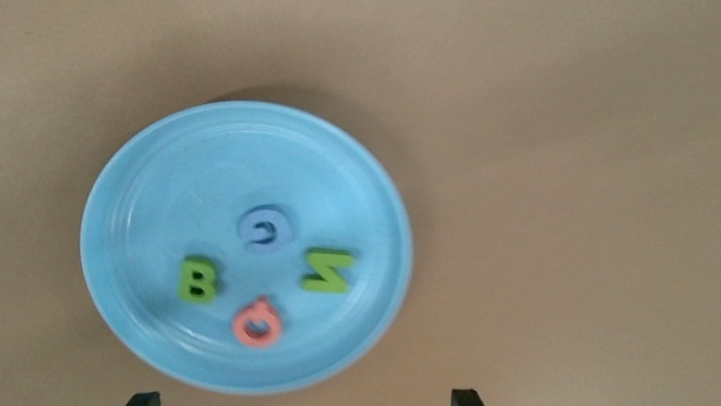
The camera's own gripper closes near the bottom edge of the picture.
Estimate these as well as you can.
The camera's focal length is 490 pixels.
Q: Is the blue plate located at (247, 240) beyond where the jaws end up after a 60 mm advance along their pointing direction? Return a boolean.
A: true
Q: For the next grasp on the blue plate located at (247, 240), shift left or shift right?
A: left
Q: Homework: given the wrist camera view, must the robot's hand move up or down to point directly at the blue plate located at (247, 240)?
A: up
